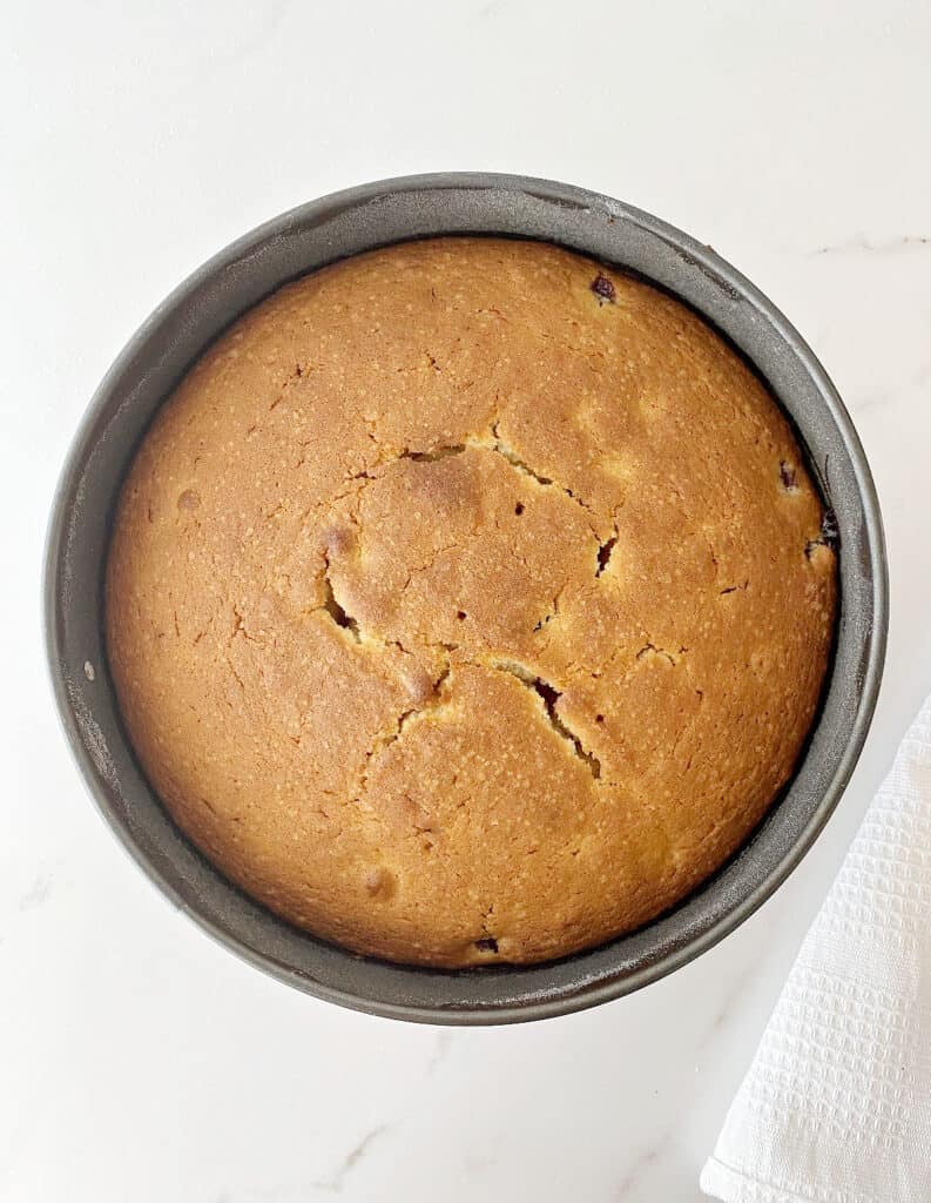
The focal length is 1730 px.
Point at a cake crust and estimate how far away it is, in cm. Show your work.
Location: (467, 599)
Opposite edges: (214, 858), (726, 347)
Size in pixels = √((726 − 214)² + (858 − 347)²) = 723 px
Physical size ≈ 20.4 cm
Depth = focal length × physical size / size in pixels = 1730 × 20.4 / 723 = 48.8 cm
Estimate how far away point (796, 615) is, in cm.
50.1
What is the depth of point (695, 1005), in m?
0.575
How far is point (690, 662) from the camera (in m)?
0.488
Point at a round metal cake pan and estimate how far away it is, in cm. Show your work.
Location: (183, 348)
Opposite edges: (351, 192), (568, 1009)
Size in pixels = √((568 − 351)² + (1009 − 192)²) = 845 px
Physical size ≈ 24.2 cm
Depth = focal length × physical size / size in pixels = 1730 × 24.2 / 845 = 49.5 cm
